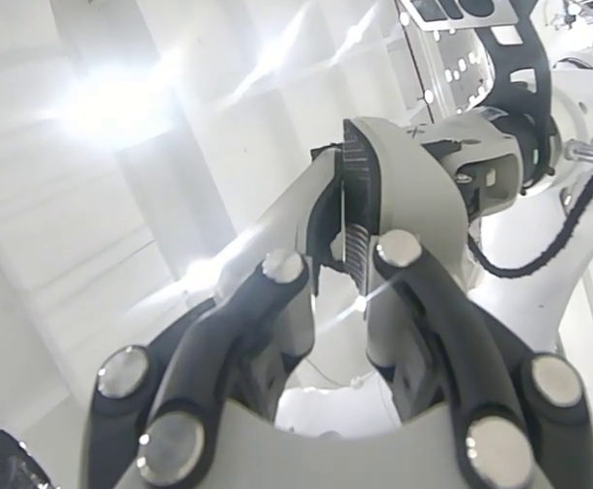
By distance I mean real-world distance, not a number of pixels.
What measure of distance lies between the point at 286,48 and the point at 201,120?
1.61m

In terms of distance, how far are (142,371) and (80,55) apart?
16.395 ft

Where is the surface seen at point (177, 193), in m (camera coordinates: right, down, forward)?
(-1.283, -0.605, 4.847)

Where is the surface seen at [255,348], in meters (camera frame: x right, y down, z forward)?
(-0.007, 0.017, 0.085)

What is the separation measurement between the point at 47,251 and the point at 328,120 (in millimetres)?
3613

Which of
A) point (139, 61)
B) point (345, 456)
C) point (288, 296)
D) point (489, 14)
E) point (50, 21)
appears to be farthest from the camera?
point (139, 61)

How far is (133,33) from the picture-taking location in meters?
4.36

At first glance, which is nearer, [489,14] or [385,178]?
[385,178]

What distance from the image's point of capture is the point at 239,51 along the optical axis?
4.99m

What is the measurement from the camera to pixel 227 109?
4.99m

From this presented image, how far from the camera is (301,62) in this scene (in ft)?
18.23

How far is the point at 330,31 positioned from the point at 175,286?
3960 millimetres

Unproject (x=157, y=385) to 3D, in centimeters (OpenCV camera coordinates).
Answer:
(-2.2, 2.2, 8.1)

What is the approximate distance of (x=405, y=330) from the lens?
89 millimetres

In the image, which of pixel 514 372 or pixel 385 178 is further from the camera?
pixel 385 178

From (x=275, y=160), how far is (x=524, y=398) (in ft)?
18.16

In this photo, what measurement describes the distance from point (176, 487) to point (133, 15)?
5.20m

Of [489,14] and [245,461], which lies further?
[489,14]

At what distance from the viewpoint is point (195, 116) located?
4796 mm

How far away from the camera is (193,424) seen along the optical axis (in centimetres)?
7.0

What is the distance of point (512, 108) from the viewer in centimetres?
22.6

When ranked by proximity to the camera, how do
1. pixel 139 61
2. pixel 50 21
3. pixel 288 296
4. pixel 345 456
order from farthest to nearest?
1. pixel 139 61
2. pixel 50 21
3. pixel 288 296
4. pixel 345 456

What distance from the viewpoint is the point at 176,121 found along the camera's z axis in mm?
4685
